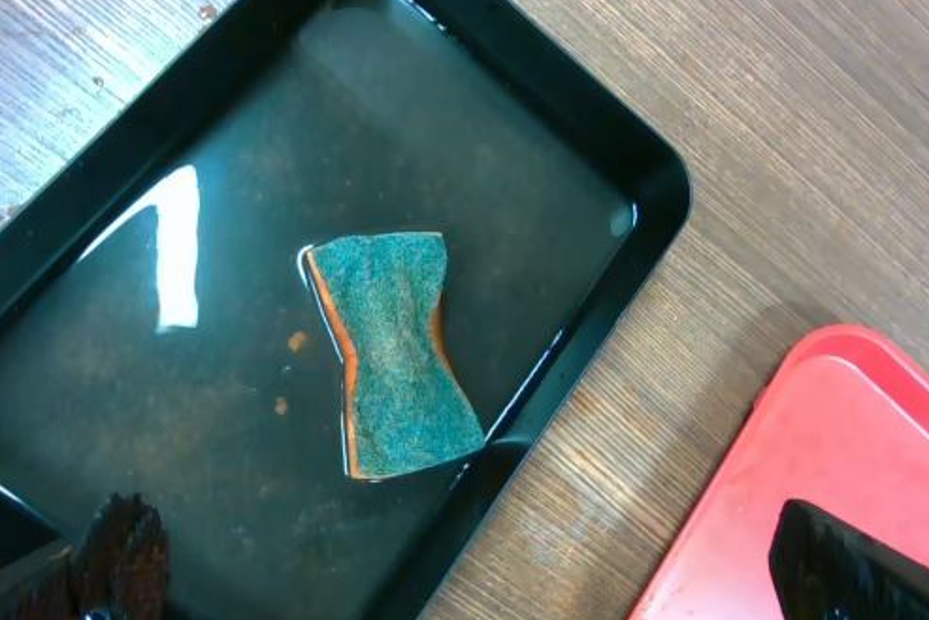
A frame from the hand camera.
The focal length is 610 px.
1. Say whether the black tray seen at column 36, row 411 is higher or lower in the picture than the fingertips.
higher
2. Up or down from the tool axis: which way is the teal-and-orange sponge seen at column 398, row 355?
down
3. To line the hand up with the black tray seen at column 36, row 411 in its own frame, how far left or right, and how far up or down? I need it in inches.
left: 6.1 and down: 2.1
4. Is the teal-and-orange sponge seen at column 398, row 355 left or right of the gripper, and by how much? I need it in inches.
left: 1.0
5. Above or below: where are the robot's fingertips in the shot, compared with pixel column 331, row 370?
below
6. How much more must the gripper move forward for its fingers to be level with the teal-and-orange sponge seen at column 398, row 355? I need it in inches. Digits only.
5.0
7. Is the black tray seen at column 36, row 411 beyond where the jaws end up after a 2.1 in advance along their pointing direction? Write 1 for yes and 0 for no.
1
